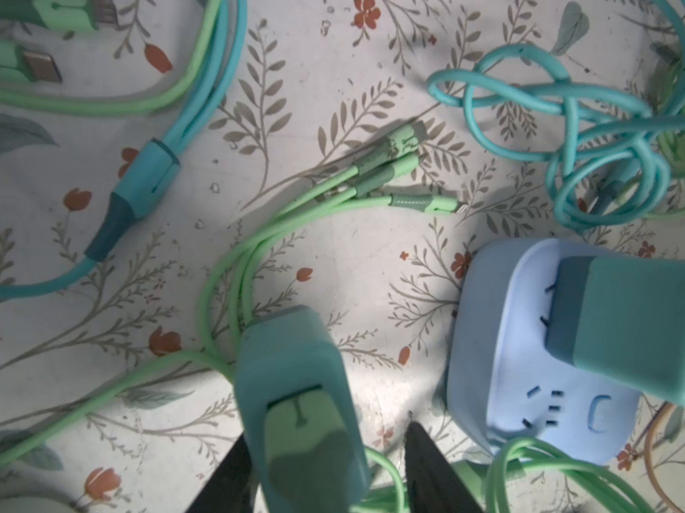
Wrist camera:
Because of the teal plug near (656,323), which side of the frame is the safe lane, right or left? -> left
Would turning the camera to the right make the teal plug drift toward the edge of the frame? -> no
